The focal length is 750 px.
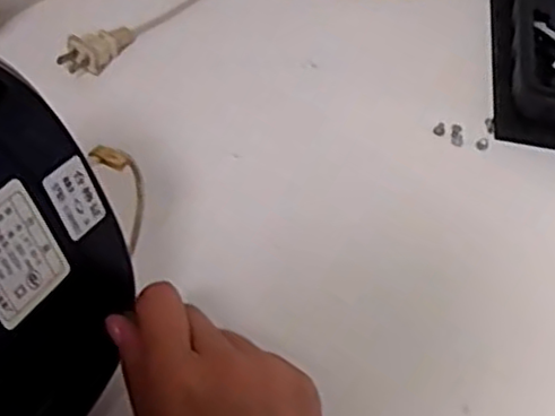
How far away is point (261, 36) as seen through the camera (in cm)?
51.2

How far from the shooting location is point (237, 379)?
293mm

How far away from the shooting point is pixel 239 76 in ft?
1.620

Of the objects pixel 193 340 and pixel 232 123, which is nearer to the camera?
pixel 193 340

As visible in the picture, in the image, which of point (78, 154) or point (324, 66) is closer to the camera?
point (78, 154)

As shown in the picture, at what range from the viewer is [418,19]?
21.84 inches

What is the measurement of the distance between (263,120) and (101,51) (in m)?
0.116

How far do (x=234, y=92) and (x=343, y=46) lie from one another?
0.302 feet

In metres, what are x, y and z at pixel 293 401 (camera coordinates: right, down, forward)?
(0.006, 0.077, 0.302)

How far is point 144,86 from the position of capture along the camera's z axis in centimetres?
48.0

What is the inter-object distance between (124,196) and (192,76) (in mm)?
166

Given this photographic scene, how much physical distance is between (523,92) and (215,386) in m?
0.290

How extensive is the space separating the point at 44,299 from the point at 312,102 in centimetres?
25.2

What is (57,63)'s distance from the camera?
466 mm

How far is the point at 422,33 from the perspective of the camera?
1.789 ft

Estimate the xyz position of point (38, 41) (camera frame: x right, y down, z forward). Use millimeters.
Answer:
(-159, -111, 494)

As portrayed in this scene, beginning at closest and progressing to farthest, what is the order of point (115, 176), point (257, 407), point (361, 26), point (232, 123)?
point (257, 407) → point (115, 176) → point (232, 123) → point (361, 26)

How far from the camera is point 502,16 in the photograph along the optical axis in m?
0.544

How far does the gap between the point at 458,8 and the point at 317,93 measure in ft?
0.483

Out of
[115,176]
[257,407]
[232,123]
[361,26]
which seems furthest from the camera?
[361,26]

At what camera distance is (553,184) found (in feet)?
1.686

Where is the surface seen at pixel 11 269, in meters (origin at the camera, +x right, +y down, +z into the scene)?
(-0.099, 0.023, 0.281)

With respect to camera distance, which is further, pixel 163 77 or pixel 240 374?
pixel 163 77
